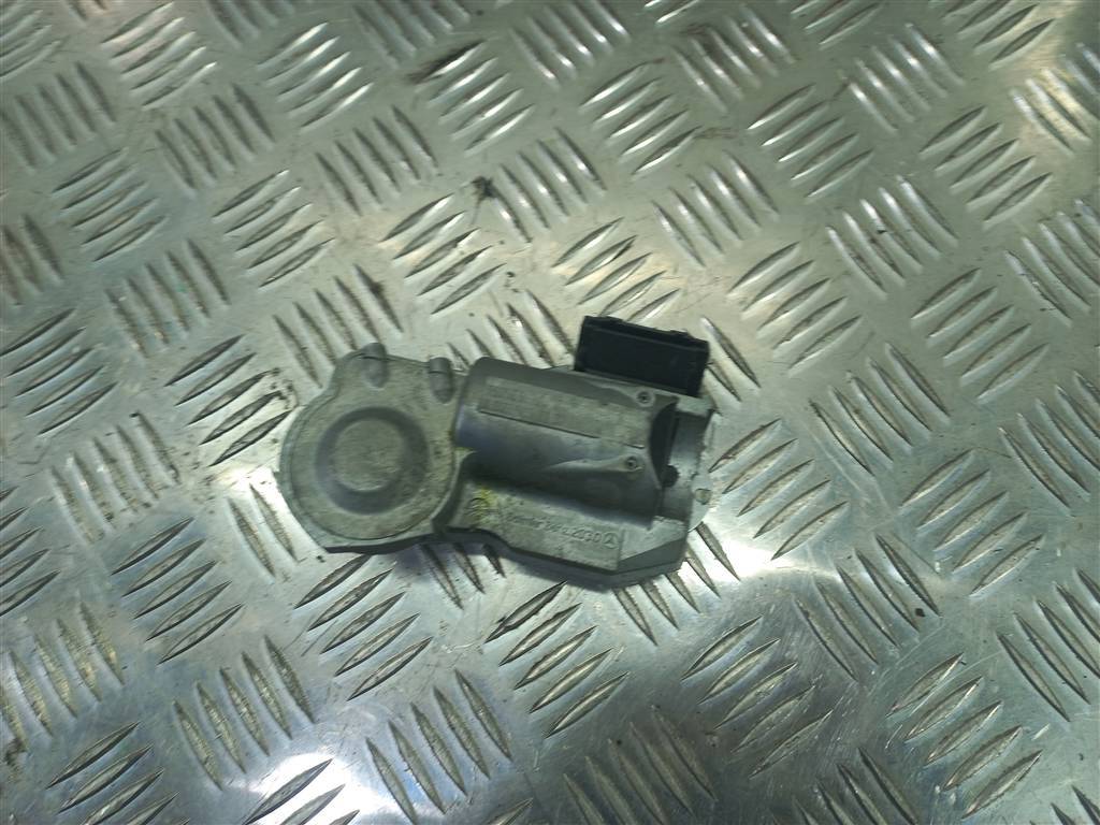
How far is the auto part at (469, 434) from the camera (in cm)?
22.2
